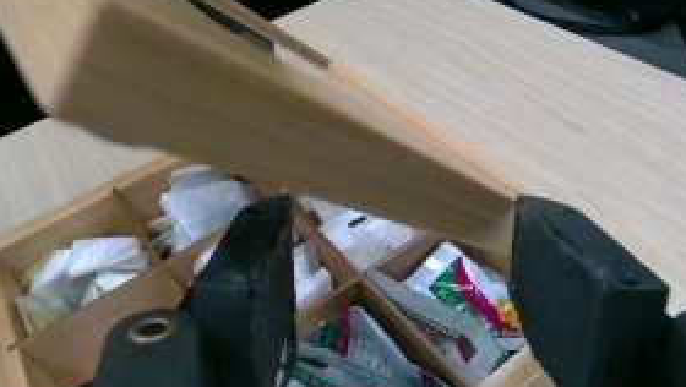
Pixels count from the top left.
(1) Verify: the surface at (x=635, y=55) has smaller depth from the camera than the surface at (x=559, y=322). Write 1 for yes and 0 for no.
Solution: 0
(2) Verify: the surface at (x=354, y=28) has smaller depth from the camera than the surface at (x=643, y=339). Write 1 for yes and 0 for no.
Solution: 0
(3) Verify: the surface at (x=42, y=167) has smaller depth from the camera than the surface at (x=62, y=96). Write 1 for yes and 0 for no.
Solution: 0
(4) Based on this photo, what's the distance between the surface at (x=635, y=55) and the surface at (x=354, y=28), in cm?
Solution: 133.4 cm or so.
